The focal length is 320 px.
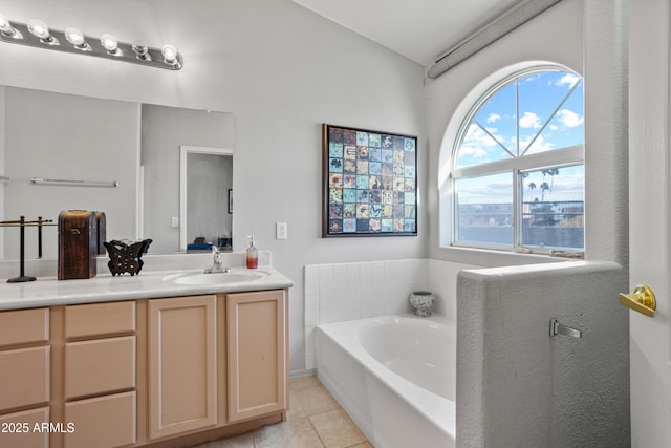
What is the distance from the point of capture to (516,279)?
88cm

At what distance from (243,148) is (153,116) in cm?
59

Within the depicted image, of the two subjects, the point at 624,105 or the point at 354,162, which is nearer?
the point at 624,105

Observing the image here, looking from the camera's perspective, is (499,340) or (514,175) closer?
(499,340)

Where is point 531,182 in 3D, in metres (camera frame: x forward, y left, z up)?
(2.20, -1.35, 0.29)

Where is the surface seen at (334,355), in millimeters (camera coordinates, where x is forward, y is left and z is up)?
(2154, 4, -890)

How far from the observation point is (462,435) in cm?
89

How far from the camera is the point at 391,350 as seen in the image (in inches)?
98.3

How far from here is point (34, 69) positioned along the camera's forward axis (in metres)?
1.85

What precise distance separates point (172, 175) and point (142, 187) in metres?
0.19

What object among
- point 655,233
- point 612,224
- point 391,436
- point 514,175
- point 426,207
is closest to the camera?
point 655,233

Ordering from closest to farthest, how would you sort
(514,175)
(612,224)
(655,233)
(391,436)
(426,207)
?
1. (655,233)
2. (612,224)
3. (391,436)
4. (514,175)
5. (426,207)

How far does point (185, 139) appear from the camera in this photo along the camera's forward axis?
2.16 meters

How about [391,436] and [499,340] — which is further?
[391,436]

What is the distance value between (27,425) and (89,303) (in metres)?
0.55

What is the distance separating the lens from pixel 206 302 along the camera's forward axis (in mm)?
1628

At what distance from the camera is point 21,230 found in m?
1.76

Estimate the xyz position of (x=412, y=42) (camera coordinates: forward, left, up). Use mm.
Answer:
(2627, -638, 1502)

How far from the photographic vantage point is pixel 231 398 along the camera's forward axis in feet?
5.51

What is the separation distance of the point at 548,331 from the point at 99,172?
2.40 m

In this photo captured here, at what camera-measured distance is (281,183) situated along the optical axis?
238 cm

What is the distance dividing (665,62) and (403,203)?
2.01 metres

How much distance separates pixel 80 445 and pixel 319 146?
2.19 meters
